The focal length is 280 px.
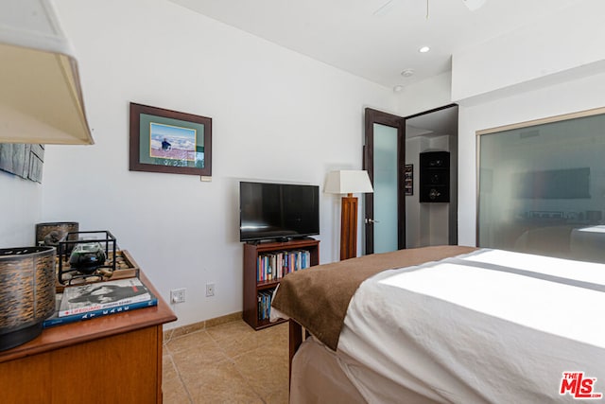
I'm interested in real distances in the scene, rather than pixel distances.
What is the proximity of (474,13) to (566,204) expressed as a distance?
1.94 m

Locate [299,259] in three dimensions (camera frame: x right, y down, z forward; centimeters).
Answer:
(-3, 59, 290)

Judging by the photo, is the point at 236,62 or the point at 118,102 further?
the point at 236,62

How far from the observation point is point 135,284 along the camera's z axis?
105 cm

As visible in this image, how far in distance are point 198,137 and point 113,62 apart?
0.80 m

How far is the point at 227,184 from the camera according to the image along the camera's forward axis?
2.68m

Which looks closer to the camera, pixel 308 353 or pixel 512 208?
pixel 308 353

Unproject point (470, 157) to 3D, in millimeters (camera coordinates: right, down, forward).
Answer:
(1954, -517, 3283)

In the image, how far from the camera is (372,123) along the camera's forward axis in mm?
3684

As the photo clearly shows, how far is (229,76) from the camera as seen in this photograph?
270cm

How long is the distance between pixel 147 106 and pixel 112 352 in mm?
2060

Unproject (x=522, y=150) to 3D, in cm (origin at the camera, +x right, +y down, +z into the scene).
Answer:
(226, -52, 289)

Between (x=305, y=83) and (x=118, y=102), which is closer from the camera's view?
(x=118, y=102)

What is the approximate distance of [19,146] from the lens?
3.67 ft

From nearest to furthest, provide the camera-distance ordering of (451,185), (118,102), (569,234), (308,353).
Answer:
(308,353)
(118,102)
(569,234)
(451,185)

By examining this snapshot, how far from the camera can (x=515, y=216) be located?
2943 mm

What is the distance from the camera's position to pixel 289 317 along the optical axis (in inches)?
55.7

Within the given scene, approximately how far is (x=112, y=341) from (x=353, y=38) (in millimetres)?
3154

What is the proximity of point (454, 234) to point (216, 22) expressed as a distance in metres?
5.41

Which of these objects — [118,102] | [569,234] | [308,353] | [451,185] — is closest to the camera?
[308,353]

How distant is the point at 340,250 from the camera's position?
130 inches

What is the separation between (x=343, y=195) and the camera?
356 cm

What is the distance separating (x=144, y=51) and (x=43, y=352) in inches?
92.9
